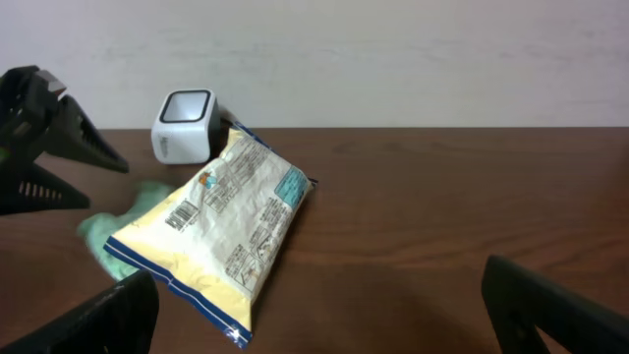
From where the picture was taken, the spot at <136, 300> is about 78 millimeters away.
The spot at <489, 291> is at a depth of 86 millimeters.
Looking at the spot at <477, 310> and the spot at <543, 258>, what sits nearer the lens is the spot at <477, 310>.
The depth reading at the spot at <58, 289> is 304 millimeters.
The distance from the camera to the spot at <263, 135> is 594 millimeters.
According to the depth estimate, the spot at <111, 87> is 599 millimeters from the camera.
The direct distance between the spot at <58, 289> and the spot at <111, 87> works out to 427 millimeters.
